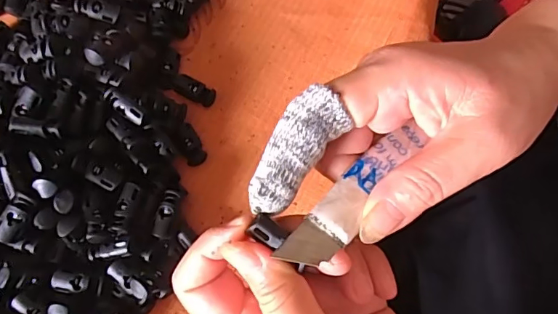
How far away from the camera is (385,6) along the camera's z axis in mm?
334

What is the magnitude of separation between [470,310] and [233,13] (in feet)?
0.856

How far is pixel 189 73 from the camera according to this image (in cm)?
31.7

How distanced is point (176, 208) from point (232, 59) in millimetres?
116

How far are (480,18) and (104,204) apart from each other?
55.6cm

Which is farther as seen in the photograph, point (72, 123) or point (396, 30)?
point (396, 30)

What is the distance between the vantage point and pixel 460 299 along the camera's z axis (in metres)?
0.317

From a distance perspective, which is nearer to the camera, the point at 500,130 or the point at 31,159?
the point at 500,130

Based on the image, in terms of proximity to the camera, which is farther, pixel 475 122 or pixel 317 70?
pixel 317 70

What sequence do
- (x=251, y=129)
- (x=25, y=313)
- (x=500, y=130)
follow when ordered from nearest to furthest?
(x=500, y=130), (x=25, y=313), (x=251, y=129)

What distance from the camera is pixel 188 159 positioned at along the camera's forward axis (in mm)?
291

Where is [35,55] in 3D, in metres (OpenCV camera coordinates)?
(-0.147, -0.061, 0.281)

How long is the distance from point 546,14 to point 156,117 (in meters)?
0.209

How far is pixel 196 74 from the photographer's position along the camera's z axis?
0.317m

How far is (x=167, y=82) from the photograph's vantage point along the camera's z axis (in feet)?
1.011

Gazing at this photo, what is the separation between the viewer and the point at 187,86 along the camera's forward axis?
0.305 m

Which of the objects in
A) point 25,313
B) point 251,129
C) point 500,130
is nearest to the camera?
point 500,130

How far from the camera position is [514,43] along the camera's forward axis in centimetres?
19.4

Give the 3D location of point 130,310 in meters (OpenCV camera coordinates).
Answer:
(-0.082, 0.085, 0.257)

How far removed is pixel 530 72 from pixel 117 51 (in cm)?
22.4

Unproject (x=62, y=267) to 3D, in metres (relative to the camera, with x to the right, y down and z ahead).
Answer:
(-0.117, 0.060, 0.251)

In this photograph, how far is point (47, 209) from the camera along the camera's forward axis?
0.245 metres

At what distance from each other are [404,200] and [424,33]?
189 mm
